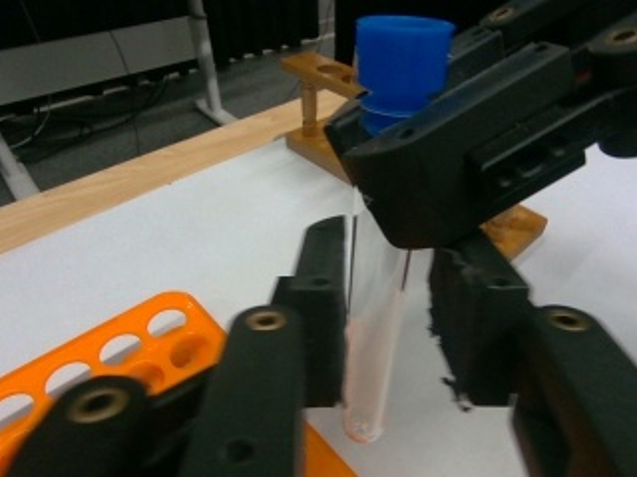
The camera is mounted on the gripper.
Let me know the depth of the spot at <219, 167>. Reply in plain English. The depth is 406 millimeters.
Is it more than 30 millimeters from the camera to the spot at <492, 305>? yes
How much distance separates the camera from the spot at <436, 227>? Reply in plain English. Around 81 millimeters.
